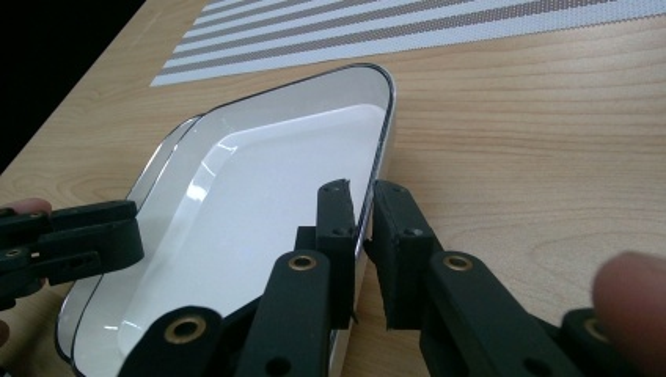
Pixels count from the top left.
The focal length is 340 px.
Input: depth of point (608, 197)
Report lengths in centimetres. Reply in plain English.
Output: I'd say 12.4cm.
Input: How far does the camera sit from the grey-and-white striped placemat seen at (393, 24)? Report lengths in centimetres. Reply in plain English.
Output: 22.9cm, roughly.
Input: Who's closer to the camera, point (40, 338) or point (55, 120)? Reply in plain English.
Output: That would be point (40, 338).
